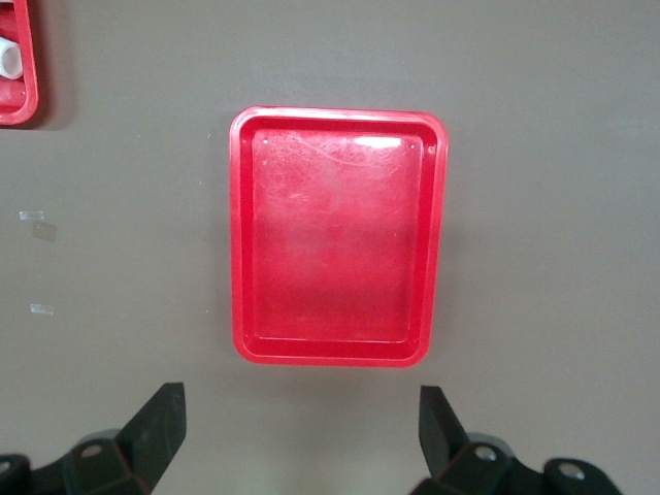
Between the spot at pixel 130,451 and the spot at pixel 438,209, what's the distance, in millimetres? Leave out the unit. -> 446
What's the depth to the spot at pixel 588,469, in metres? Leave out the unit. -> 0.096
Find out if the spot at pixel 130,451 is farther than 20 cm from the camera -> no
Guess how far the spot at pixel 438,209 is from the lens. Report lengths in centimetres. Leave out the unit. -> 50.1
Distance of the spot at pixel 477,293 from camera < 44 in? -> yes
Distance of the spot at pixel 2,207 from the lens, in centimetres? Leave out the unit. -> 52.2
